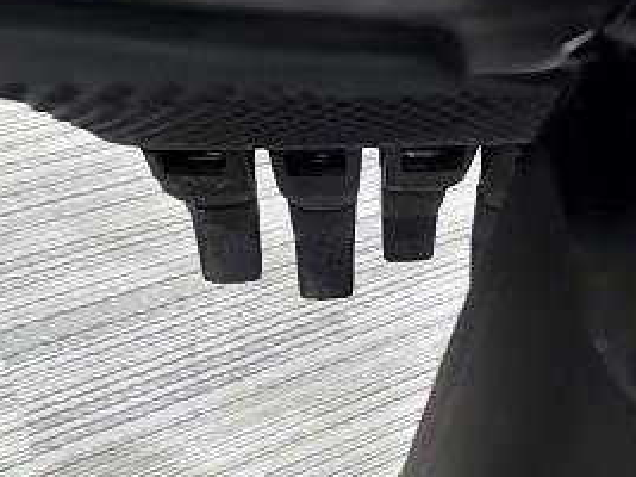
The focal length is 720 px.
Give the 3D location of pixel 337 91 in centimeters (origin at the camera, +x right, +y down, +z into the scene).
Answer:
(0.2, -1.5, 7.5)

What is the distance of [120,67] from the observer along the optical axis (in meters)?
0.069

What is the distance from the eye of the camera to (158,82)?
0.073 m

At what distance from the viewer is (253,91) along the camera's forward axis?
3.08 inches

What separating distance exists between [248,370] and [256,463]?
0.074 meters

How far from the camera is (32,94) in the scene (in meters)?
0.079

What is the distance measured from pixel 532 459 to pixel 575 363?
0.037 feet

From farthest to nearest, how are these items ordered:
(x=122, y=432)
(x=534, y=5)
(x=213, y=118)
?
(x=122, y=432)
(x=213, y=118)
(x=534, y=5)

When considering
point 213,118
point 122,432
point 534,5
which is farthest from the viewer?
point 122,432

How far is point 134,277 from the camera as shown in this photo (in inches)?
24.67

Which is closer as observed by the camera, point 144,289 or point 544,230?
point 544,230

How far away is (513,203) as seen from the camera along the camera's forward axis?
7.5cm

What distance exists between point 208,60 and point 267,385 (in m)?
0.565

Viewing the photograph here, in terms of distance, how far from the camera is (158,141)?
106mm

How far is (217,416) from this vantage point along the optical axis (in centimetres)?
60.5

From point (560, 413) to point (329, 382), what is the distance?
0.563 m

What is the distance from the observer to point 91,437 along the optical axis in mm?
596

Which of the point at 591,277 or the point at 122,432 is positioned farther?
the point at 122,432

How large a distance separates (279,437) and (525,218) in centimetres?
56.0

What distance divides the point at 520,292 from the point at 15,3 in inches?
2.02

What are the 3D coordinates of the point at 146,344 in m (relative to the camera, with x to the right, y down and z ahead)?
(-0.139, 0.087, 0.615)

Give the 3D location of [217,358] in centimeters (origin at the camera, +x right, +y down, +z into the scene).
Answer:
(-8.2, 10.0, 61.6)

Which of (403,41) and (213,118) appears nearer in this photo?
(403,41)
